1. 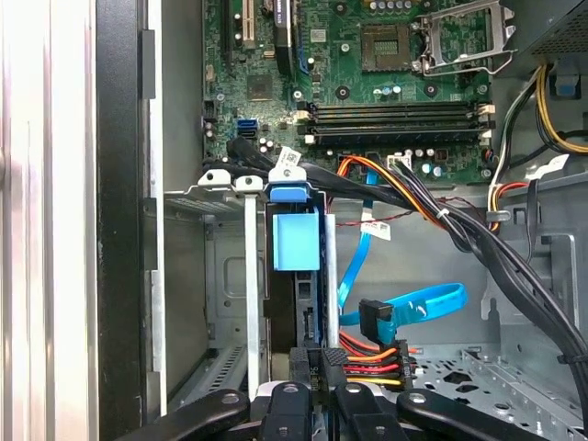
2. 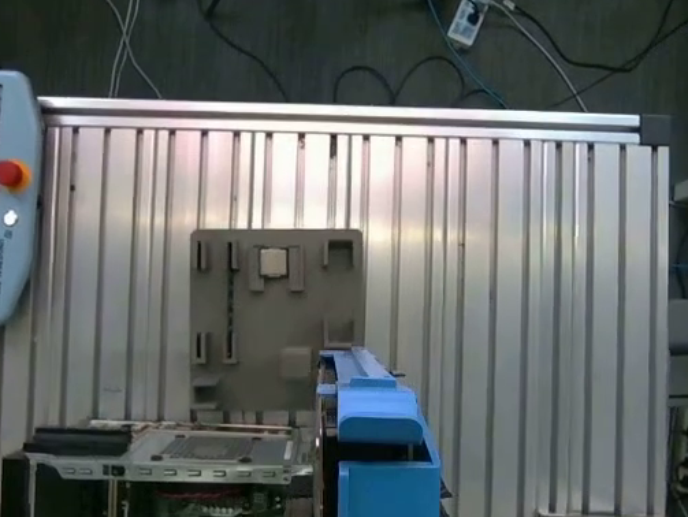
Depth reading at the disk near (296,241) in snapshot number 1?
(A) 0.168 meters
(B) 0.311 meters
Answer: (A) 0.168 meters
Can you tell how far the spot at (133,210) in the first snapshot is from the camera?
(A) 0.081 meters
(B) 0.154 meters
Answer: (B) 0.154 meters
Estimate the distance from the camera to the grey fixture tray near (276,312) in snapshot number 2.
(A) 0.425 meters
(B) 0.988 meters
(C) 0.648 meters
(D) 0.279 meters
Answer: (C) 0.648 meters
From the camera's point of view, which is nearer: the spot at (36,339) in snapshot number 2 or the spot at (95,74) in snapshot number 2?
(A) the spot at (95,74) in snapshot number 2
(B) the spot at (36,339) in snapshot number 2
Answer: (B) the spot at (36,339) in snapshot number 2
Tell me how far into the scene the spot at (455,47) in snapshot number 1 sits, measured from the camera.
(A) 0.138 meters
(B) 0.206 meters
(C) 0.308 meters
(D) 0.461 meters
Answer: (C) 0.308 meters
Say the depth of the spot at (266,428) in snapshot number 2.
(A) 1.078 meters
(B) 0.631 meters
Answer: (B) 0.631 meters
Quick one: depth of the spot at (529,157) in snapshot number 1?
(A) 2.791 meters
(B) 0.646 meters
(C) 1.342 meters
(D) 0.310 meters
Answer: (D) 0.310 meters
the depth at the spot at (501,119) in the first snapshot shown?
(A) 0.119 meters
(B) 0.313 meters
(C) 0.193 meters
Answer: (B) 0.313 meters
